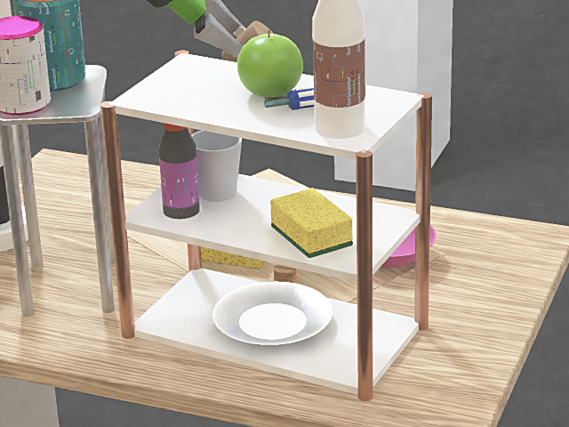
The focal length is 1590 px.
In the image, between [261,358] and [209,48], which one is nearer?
[261,358]

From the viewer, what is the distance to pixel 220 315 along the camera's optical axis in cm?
211.6

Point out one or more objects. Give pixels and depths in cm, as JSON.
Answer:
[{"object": "sponge", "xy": [311, 222], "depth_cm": 194.3}, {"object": "can", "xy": [22, 66], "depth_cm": 200.8}]

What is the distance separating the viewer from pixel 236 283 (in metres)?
2.218

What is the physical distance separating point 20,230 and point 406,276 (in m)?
0.543

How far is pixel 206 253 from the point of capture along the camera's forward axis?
2287 millimetres

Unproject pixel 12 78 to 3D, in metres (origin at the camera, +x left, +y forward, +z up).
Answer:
(0.343, 2.013, 0.170)

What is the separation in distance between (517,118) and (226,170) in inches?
96.30

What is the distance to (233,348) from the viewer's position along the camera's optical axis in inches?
81.57

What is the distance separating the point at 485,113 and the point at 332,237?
2.546m

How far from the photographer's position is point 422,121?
6.473 ft

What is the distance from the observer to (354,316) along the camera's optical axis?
2133mm

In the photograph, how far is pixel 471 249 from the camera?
2307 millimetres

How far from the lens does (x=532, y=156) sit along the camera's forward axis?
4.181 metres

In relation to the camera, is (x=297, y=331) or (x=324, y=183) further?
(x=324, y=183)

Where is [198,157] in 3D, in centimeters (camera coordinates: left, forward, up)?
(11.1, 205.2, 7.2)

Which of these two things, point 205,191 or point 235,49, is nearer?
point 205,191

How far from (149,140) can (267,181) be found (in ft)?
7.338
